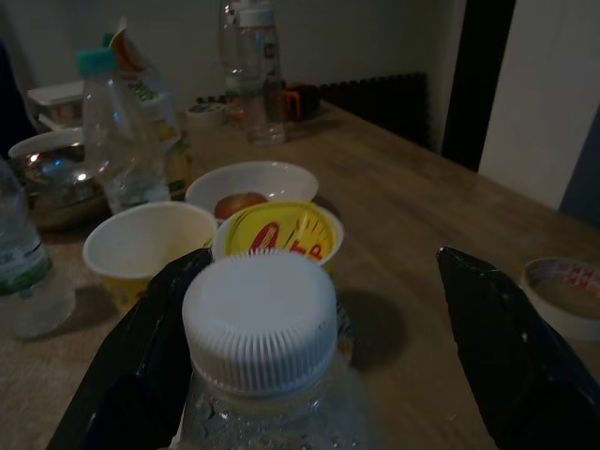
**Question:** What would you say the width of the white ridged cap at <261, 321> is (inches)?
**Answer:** 1.1 inches

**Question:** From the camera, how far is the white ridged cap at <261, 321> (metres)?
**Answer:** 0.066 metres

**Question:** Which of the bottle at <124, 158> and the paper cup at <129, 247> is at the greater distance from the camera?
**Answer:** the bottle

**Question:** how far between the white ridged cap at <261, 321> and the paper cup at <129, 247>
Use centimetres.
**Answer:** 25.9 centimetres

